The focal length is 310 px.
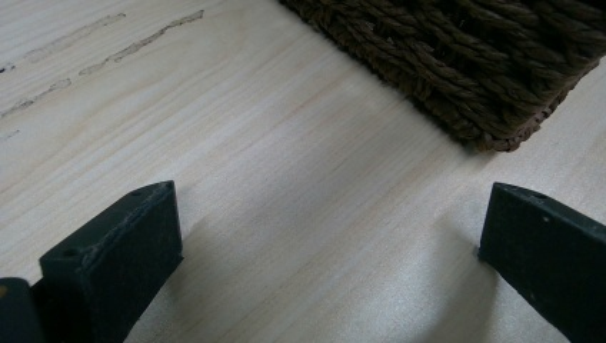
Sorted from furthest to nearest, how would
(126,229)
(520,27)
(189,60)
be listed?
(189,60) → (520,27) → (126,229)

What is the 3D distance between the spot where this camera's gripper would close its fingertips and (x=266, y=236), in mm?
28

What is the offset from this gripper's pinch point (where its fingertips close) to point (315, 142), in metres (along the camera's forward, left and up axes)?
(0.003, 0.005, 0.018)

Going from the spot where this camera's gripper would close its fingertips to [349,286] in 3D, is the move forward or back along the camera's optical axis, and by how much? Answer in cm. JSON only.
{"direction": "back", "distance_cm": 2.0}

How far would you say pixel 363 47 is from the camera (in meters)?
0.128

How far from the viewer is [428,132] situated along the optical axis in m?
0.118

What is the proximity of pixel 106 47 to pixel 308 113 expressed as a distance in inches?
3.80

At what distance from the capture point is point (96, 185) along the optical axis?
10.9 cm

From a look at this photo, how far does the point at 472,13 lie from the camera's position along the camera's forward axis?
9.3 centimetres

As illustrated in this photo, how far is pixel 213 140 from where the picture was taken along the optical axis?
11.7 centimetres

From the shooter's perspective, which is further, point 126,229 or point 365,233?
point 365,233

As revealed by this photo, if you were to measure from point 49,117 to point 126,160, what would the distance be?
0.040 meters

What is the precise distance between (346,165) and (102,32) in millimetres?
128

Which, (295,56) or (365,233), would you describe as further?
(295,56)

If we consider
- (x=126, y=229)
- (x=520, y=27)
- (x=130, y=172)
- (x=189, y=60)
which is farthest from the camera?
(x=189, y=60)

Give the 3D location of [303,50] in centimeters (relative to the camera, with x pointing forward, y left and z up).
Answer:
(13.7, 0.0, 5.3)

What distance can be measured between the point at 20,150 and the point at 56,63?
0.142 feet

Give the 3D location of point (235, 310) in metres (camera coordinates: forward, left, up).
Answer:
(0.091, 0.020, -0.041)

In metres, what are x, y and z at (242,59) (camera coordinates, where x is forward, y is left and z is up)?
(0.134, 0.026, 0.049)

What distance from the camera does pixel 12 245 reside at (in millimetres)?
100

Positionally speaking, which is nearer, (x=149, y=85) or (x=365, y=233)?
(x=365, y=233)

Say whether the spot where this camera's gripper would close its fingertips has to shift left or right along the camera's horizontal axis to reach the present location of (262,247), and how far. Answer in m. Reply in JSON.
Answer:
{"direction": "left", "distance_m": 0.023}

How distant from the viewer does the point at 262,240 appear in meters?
0.100

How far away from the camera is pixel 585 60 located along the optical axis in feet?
0.266

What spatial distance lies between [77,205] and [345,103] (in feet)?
0.339

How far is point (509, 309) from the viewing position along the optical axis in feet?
0.295

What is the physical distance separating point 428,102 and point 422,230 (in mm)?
50
